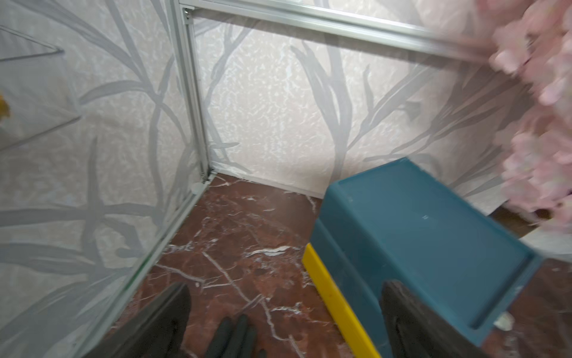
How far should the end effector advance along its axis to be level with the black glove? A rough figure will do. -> 106 millimeters.
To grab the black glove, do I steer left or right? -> Left.
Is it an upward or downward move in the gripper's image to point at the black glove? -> Down.
